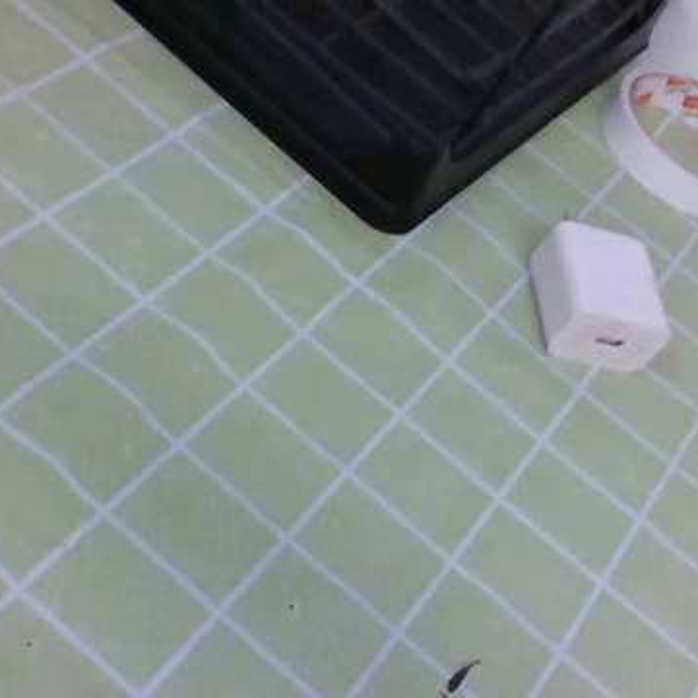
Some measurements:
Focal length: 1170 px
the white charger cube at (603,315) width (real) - 5.0 centimeters
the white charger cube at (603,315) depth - 47.7 centimeters
